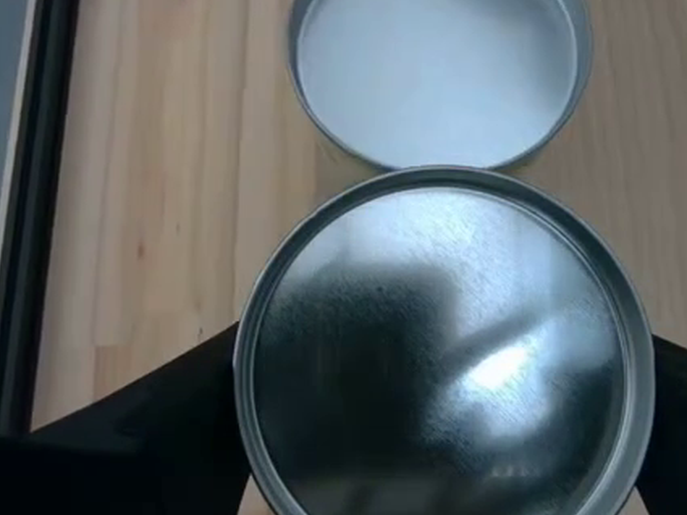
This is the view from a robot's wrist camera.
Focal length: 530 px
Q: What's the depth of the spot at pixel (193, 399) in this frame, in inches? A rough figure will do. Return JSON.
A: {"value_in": 3}
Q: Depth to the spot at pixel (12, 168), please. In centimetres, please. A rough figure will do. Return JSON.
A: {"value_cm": 37}
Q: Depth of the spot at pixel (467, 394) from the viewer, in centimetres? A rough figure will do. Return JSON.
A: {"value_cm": 8}
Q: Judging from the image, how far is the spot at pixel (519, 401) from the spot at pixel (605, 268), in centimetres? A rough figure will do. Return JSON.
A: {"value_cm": 3}
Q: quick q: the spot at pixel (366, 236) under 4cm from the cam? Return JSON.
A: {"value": false}
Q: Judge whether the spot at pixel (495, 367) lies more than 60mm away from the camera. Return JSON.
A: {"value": true}
